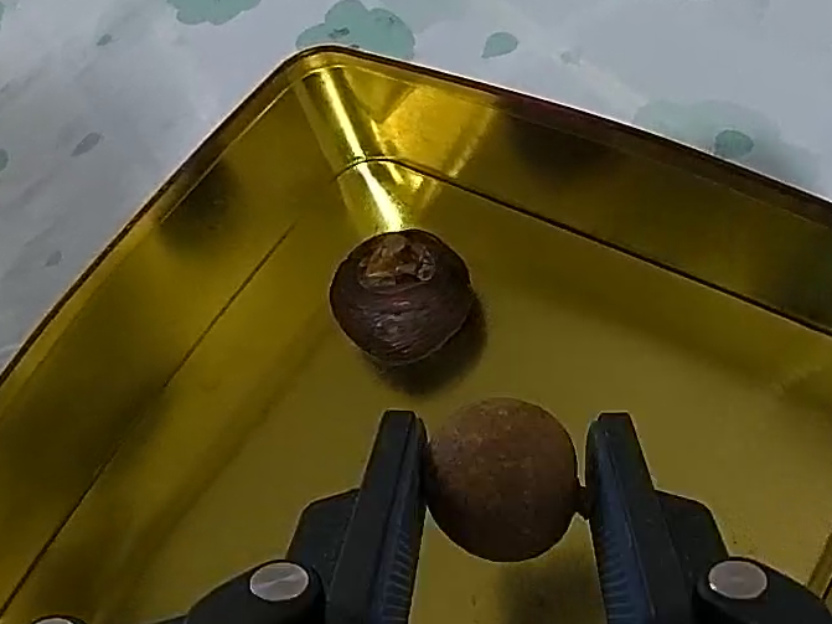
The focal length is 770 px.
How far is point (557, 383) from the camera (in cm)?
18.2
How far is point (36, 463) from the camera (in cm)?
16.6
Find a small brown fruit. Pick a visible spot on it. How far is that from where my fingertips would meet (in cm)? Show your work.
Where the fingertips would meet: at (510, 452), depth ≈ 12.9 cm
Small brown fruit: at (505, 459), depth ≈ 11.0 cm
Forward = object depth − fingertip depth = 11.0 − 12.9 = -1.9 cm
Right of the fingertips ≈ -0.1 cm
Down from the fingertips ≈ -0.4 cm
Distance = √(forward² + right² + down²) = √((-1.9)² + (-0.1)² + (-0.4)²) = 1.9 cm
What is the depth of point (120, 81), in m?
0.302
